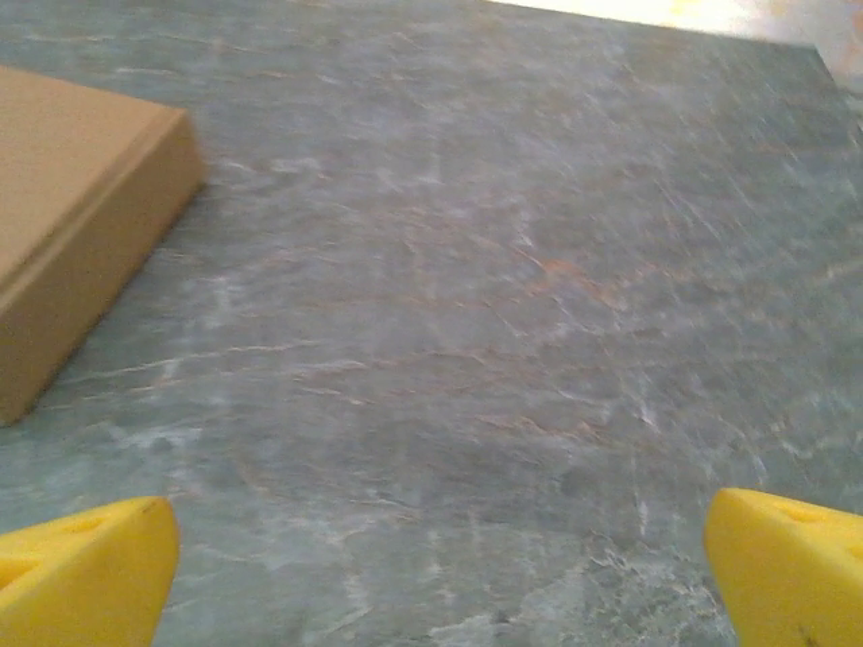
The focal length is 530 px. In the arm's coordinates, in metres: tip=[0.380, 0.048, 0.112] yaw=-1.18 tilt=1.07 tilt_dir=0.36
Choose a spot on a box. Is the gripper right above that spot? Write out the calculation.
Box: at (100, 167)
Going straight down, the gripper lands at: (417, 596)
Offset right in the image ≈ -0.131 m
Offset up in the image ≈ 0.143 m
Image right, in the arm's axes = (cos(yaw), sin(yaw)) = (cos(-1.18), sin(-1.18)) = (0.381, -0.925)
Image up, in the arm's axes = (-sin(yaw), cos(yaw)) = (0.925, 0.381)
Move = offset right × image right + offset up × image up = -0.131 × (0.381, -0.925) + 0.143 × (0.925, 0.381) = (0.082, 0.176) m
Target = tip + move = (0.380, 0.048) + (0.082, 0.176) = (0.462, 0.224) m
Length of the move = √(0.082² + 0.176²) = 0.194 m
Lined up (within 0.02 m)? 0.194 ≥ 0.02, so no
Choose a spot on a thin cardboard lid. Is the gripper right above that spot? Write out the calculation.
Thin cardboard lid: at (68, 134)
Going straight down, the gripper lands at: (417, 596)
Offset right in the image ≈ -0.150 m
Offset up in the image ≈ 0.160 m
Image right, in the arm's axes = (cos(yaw), sin(yaw)) = (cos(-1.18), sin(-1.18)) = (0.381, -0.925)
Image up, in the arm's axes = (-sin(yaw), cos(yaw)) = (0.925, 0.381)
Move = offset right × image right + offset up × image up = -0.150 × (0.381, -0.925) + 0.160 × (0.925, 0.381) = (0.091, 0.200) m
Target = tip + move = (0.380, 0.048) + (0.091, 0.200) = (0.471, 0.248) m
Length of the move = √(0.091² + 0.200²) = 0.220 m
Lined up (within 0.02 m)? 0.220 ≥ 0.02, so no
